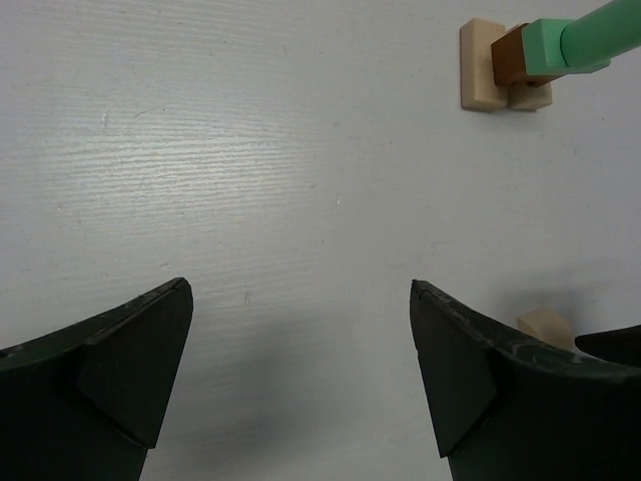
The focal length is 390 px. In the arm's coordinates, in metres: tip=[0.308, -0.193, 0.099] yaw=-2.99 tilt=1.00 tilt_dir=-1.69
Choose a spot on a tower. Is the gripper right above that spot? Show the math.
Tower: pixel (516, 62)
Where the gripper would land: (246, 280)
Offset right in the image ≈ 0.168 m
Offset up in the image ≈ 0.144 m
Image right, in the arm's axes = (cos(yaw), sin(yaw)) = (cos(-2.99), sin(-2.99)) = (-0.989, -0.151)
Image up, in the arm's axes = (-sin(yaw), cos(yaw)) = (0.151, -0.989)
Move = offset right × image right + offset up × image up = 0.168 × (-0.989, -0.151) + 0.144 × (0.151, -0.989) = (-0.144, -0.168) m
Goal = tip + move = (0.308, -0.193) + (-0.144, -0.168) = (0.164, -0.361) m
Length of the move = √((-0.144)² + (-0.168)²) = 0.221 m
Lined up (within 0.02 m)? 0.221 ≥ 0.02, so no
